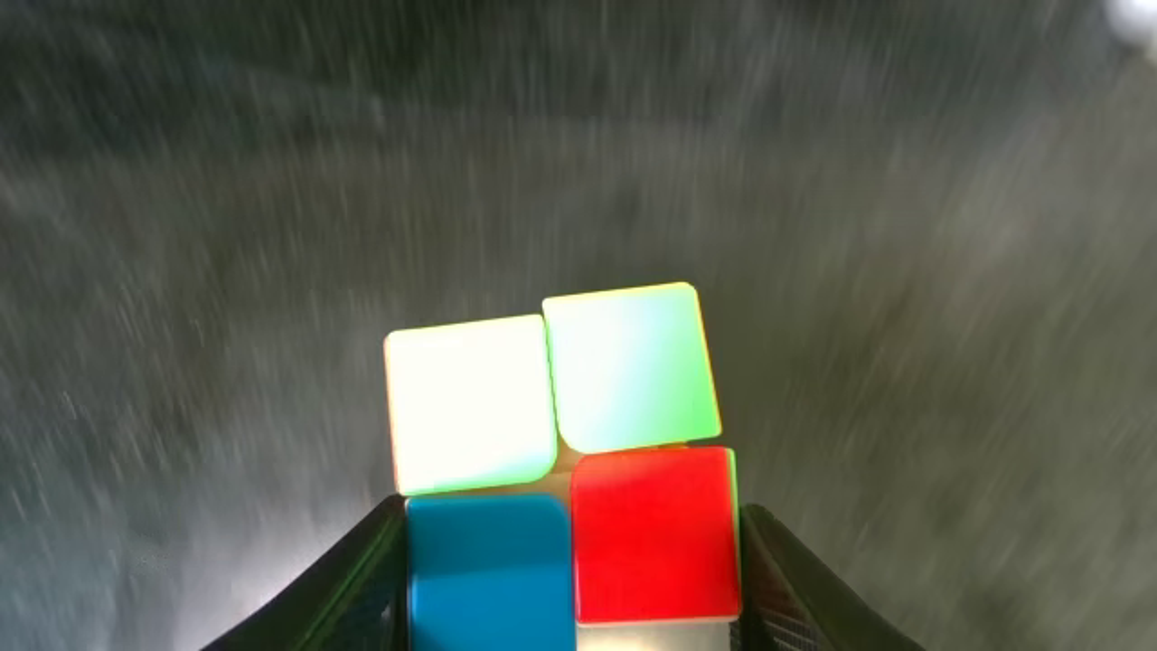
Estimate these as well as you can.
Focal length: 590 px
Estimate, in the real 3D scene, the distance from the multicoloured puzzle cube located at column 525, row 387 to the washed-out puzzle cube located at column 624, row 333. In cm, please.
around 1.7cm
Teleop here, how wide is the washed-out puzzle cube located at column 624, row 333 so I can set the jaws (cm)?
around 2.4cm
